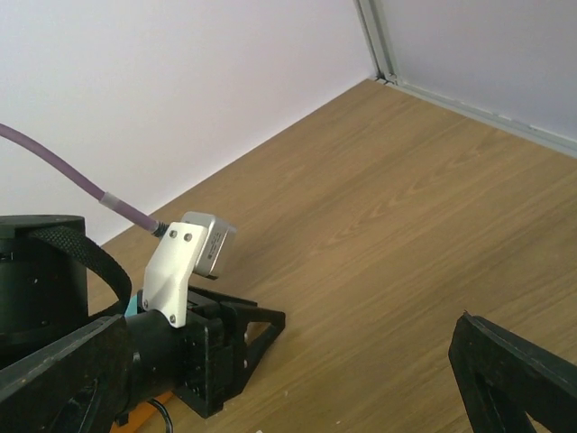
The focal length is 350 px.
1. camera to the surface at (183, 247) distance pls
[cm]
around 23.8 centimeters
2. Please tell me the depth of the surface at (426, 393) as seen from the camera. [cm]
around 23.2 centimeters
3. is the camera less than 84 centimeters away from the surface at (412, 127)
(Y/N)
Y
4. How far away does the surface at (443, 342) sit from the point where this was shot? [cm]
around 25.0 centimeters
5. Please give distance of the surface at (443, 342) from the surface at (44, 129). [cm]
around 58.1 centimeters
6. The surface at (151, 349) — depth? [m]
around 0.217 meters
